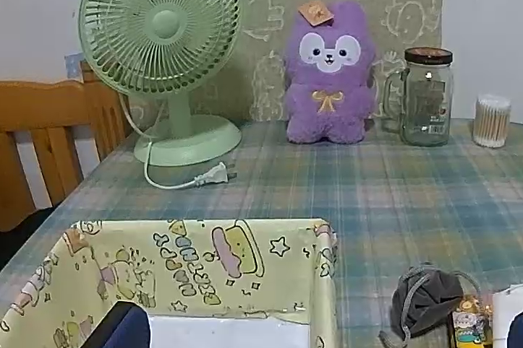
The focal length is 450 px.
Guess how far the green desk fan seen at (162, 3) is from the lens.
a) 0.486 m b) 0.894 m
a
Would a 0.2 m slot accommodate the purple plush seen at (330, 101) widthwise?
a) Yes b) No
a
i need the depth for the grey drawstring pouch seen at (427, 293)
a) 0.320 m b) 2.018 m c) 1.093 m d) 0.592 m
a
